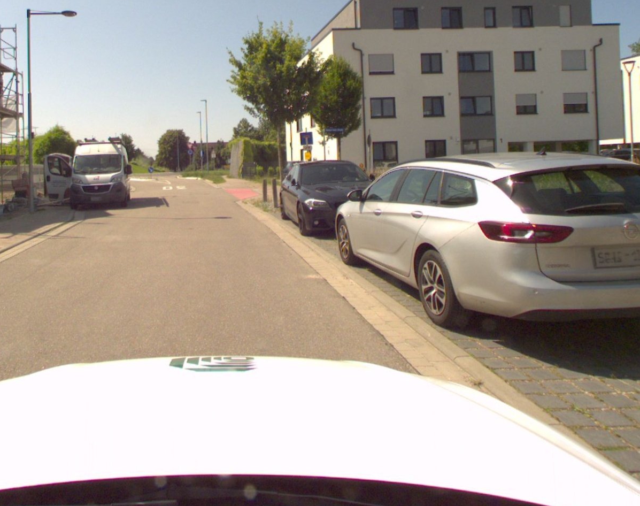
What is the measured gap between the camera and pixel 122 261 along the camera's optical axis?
25.7ft

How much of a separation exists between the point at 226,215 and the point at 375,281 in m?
8.79

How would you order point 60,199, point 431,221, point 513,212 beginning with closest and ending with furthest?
point 513,212, point 431,221, point 60,199

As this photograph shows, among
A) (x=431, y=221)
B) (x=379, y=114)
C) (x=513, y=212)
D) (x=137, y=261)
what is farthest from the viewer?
(x=379, y=114)

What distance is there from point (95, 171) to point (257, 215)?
6.85m

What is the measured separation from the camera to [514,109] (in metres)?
36.7

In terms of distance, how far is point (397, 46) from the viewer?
3406 cm

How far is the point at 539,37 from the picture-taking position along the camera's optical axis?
36439 millimetres

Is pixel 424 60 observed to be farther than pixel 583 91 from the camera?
No

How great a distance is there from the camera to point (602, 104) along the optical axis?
3820cm

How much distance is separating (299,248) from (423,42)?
29.5 metres

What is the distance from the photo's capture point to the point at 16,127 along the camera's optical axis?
21.1 m

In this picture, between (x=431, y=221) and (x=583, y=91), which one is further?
(x=583, y=91)

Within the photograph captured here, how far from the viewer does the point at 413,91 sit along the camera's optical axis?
34758 millimetres

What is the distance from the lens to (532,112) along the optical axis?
37128 mm

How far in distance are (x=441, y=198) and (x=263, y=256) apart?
12.6 ft

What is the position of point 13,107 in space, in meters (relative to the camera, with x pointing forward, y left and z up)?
(21.38, 14.41, 6.53)

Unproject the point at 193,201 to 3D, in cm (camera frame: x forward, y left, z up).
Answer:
(2033, 513, 199)

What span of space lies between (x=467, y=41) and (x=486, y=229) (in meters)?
34.8

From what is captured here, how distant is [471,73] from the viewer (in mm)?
35597

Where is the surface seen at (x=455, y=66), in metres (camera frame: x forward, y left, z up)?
(35.26, -8.64, 12.14)

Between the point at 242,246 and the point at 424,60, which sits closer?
the point at 242,246

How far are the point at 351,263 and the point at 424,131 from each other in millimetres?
29043
